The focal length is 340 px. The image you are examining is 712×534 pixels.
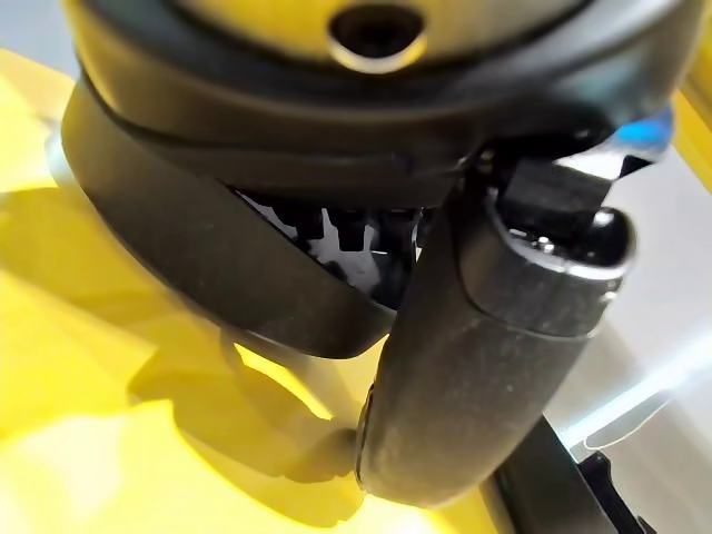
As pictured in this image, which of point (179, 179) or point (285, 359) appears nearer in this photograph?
point (179, 179)

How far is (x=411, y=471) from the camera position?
0.272 ft

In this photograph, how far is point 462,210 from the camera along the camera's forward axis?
2.32 inches

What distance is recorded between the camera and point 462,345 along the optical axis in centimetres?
6.4

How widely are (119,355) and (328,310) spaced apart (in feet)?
0.183

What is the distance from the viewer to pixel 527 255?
2.10 inches

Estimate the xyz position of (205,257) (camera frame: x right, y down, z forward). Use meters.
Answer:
(-0.049, -0.008, 0.100)

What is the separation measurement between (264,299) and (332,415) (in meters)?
0.050

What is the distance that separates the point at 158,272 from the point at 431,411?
9.4 centimetres

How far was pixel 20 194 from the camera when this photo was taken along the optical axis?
0.315 ft

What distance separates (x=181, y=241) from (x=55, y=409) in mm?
49

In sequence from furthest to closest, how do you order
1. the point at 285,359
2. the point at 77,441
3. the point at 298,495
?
the point at 285,359, the point at 298,495, the point at 77,441

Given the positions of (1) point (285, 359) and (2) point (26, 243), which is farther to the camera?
(1) point (285, 359)

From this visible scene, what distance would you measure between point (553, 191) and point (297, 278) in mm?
71

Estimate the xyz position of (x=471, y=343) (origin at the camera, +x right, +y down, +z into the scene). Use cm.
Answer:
(1.9, 1.1, 6.3)

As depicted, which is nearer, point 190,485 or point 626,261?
point 626,261

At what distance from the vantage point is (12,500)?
0.057m

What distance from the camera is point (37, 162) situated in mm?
107

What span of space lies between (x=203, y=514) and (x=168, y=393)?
0.030 m

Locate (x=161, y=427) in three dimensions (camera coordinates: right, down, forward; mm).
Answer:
(-51, 35, 83)

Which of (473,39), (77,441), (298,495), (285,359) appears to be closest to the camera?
(473,39)

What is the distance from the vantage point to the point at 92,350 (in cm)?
8.3

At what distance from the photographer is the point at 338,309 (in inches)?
4.41
